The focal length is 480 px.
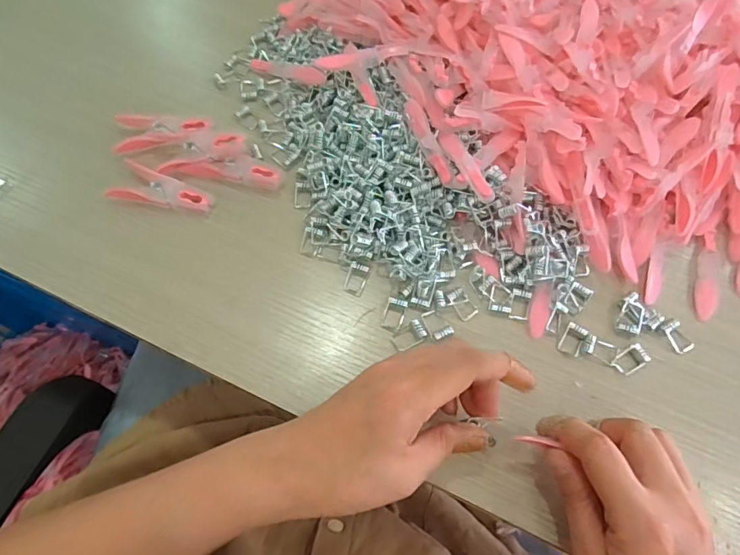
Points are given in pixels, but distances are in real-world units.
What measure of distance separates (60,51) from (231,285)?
0.443 m

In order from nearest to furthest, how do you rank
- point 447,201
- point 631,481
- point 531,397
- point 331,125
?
point 631,481 < point 531,397 < point 447,201 < point 331,125

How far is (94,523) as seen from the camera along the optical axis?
0.817 feet

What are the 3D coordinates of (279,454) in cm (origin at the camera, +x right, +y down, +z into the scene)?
(-4.6, 9.0, 24.4)

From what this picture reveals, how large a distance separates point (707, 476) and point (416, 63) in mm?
356

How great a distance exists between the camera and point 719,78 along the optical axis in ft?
1.204

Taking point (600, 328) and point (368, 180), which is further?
point (368, 180)

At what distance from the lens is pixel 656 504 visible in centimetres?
22.2

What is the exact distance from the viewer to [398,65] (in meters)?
0.399

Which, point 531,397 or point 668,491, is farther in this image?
point 531,397

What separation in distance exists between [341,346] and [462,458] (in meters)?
0.104

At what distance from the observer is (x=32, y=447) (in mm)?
393

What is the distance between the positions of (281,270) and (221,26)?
0.477 m

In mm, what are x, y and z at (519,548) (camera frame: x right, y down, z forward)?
(122, 220, 390)

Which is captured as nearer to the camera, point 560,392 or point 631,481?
point 631,481

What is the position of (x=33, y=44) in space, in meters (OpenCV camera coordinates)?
(-0.390, -0.270, 0.556)

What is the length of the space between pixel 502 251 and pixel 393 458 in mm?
177

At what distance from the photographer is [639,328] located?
0.322 metres

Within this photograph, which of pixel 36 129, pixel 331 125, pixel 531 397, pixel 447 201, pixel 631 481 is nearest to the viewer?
pixel 631 481

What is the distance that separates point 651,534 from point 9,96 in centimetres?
72.9

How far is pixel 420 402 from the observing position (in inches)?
9.13

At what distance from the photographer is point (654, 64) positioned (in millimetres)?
374

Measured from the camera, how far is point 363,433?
234 mm
